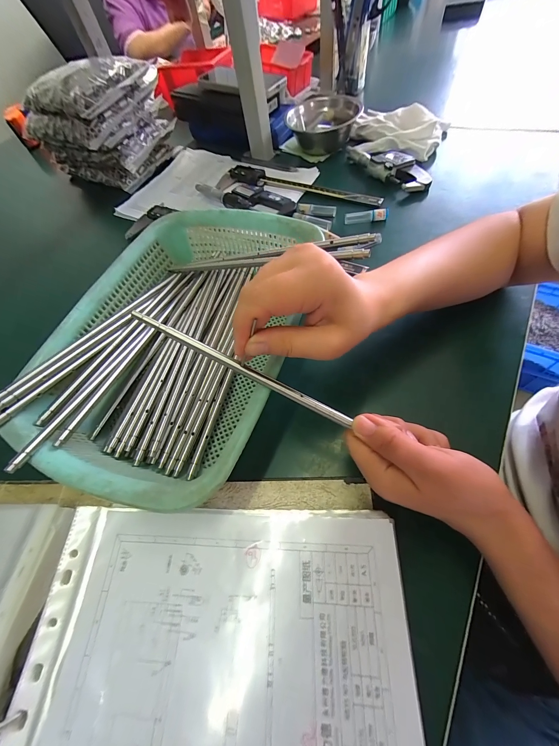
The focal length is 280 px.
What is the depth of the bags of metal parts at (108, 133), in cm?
50.6
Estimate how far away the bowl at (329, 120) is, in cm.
49.6
